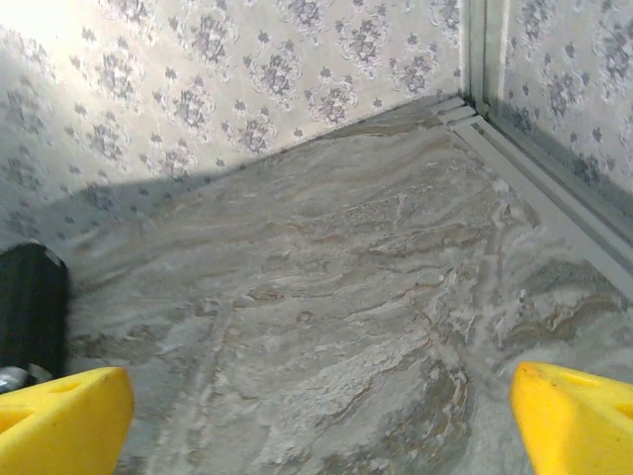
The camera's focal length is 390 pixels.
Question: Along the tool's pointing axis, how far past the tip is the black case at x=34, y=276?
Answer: That'd be 26.4 cm.

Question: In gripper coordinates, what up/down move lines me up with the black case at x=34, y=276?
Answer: Go 13.5 cm down.

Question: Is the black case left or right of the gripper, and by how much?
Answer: Probably 29.2 cm left.

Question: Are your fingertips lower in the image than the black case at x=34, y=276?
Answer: Yes.

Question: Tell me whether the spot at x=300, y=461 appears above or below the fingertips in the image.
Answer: In the image, the spot at x=300, y=461 is below the fingertips.

